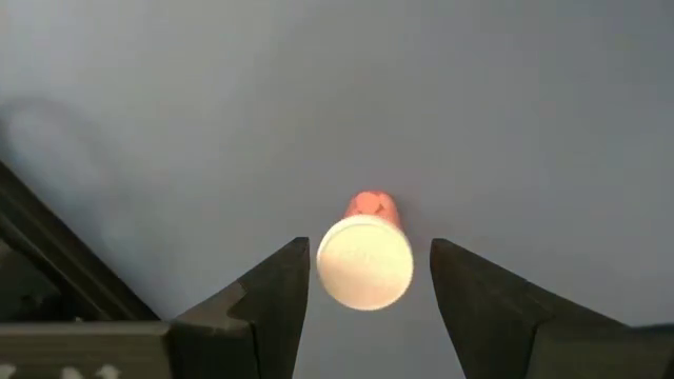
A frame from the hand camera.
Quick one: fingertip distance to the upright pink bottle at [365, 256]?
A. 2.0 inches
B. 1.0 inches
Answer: B
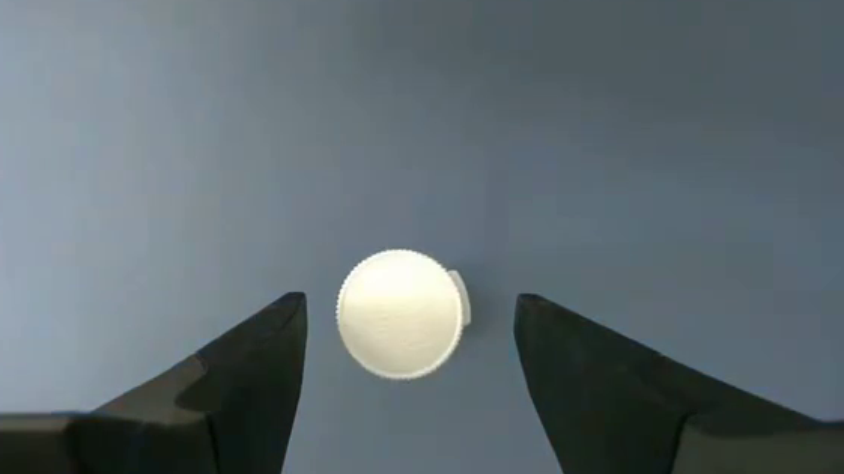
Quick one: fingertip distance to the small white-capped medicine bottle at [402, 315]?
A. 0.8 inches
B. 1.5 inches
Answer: A
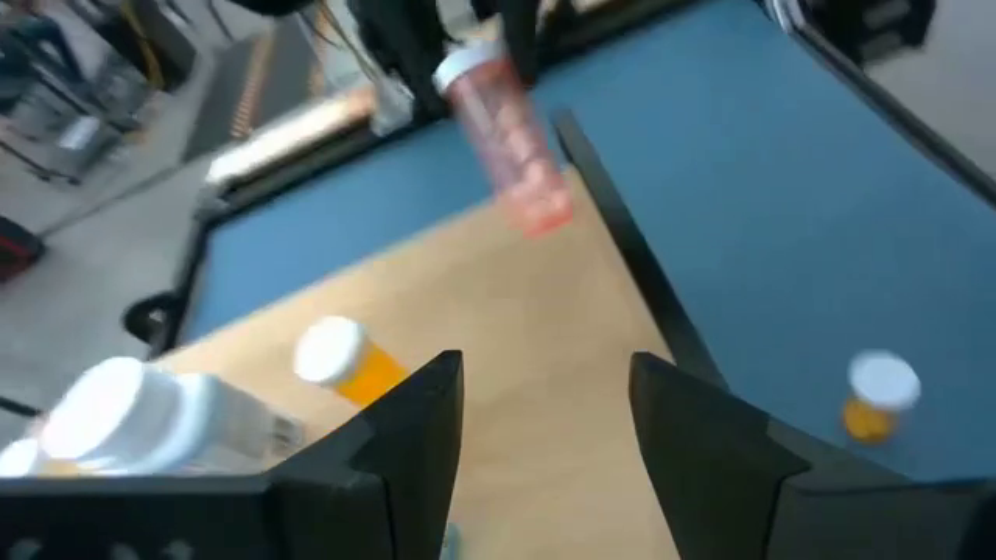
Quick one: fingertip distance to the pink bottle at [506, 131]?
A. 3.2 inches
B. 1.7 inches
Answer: A
